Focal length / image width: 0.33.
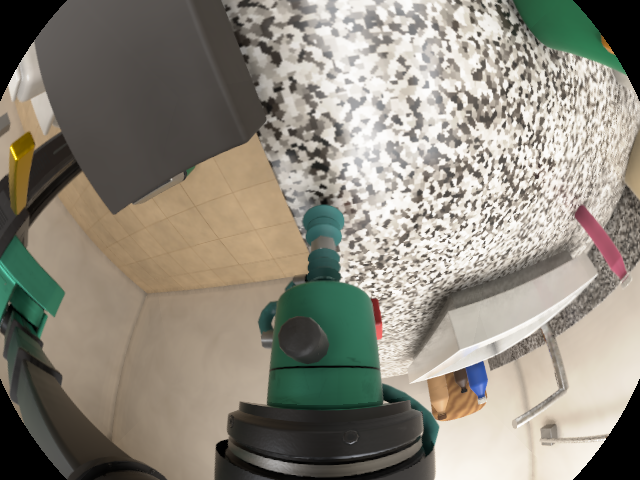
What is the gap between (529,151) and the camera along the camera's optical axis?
0.304ft

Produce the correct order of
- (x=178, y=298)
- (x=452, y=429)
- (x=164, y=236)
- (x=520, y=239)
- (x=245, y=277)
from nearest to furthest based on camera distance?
(x=520, y=239)
(x=452, y=429)
(x=164, y=236)
(x=245, y=277)
(x=178, y=298)

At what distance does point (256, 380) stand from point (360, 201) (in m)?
1.539

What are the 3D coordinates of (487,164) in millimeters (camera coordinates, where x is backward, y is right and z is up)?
(-107, 116, 52)

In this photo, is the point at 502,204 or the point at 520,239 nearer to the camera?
the point at 502,204

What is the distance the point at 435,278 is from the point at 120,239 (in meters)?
2.423

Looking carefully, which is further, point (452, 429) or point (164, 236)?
point (164, 236)

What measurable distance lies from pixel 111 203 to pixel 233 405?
164.1cm

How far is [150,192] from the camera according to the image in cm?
83.5

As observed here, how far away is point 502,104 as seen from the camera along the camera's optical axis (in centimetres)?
7.5

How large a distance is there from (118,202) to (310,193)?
0.359 ft

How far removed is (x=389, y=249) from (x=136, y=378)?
8.955 feet

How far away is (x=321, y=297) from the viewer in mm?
67

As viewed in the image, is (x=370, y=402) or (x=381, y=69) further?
(x=381, y=69)

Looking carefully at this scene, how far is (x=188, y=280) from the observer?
1.857 metres

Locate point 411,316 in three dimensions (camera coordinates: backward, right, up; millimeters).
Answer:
(-273, 134, -112)

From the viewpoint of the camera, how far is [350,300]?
0.068m

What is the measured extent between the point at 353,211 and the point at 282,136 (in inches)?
2.63

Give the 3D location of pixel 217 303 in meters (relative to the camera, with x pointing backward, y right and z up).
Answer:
(-1.765, -0.970, -0.601)

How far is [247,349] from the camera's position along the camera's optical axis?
1.384 meters

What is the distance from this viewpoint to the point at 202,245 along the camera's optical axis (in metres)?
1.487

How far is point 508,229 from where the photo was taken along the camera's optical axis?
151 millimetres

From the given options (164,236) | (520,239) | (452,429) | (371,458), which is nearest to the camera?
(371,458)
